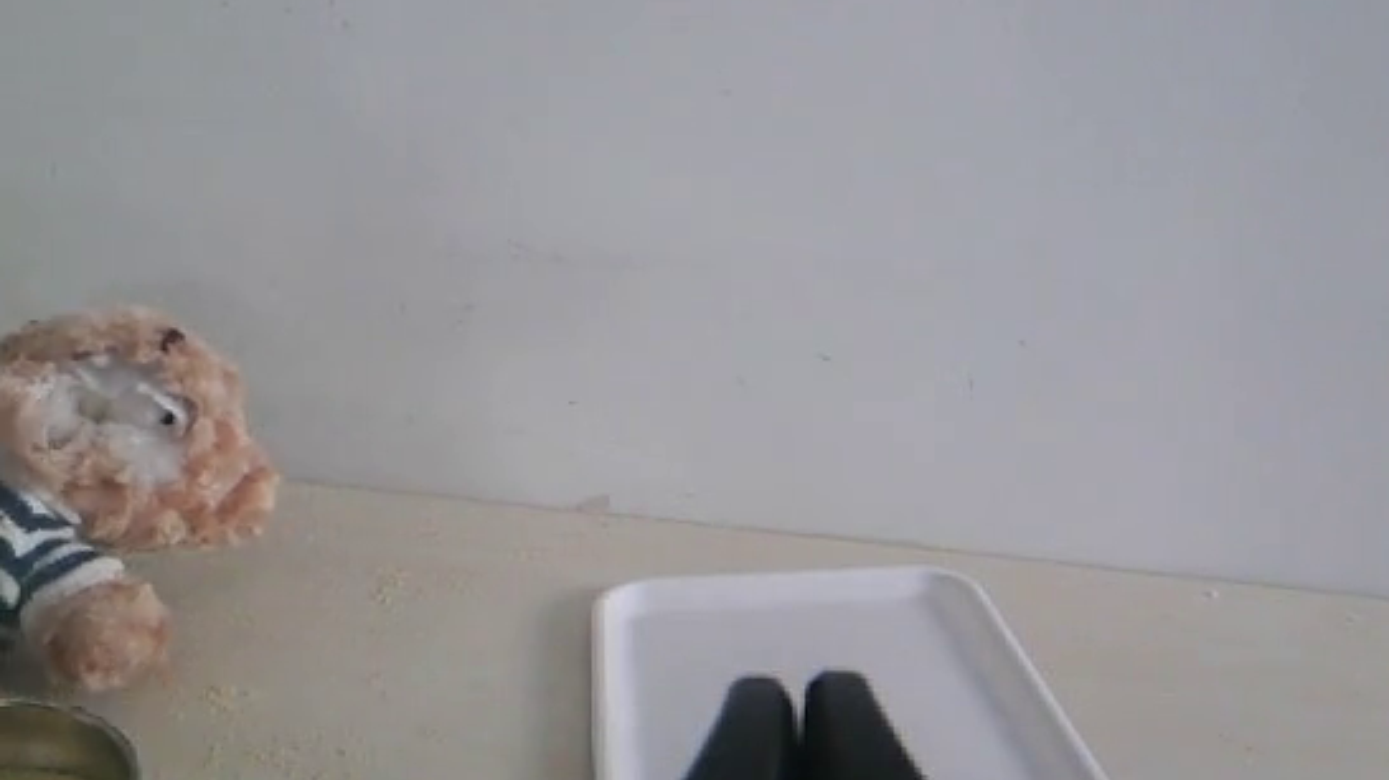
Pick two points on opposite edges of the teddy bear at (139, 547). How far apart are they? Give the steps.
Real size ≈ 16.1 cm
Edge pixels: (139, 308), (139, 679)
Size in the image = 679 − 308 = 371 px
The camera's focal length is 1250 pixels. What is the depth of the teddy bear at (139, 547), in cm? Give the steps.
Distance from the camera = focal length × real size ÷ size in the image = 1250 × 16.1 ÷ 371 = 54.2 cm
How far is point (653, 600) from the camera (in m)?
0.622
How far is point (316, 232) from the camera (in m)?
0.681
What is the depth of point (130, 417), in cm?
54.2
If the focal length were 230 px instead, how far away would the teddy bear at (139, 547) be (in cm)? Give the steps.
Distance from the camera = focal length × real size ÷ size in the image = 230 × 16.1 ÷ 371 = 10.0 cm
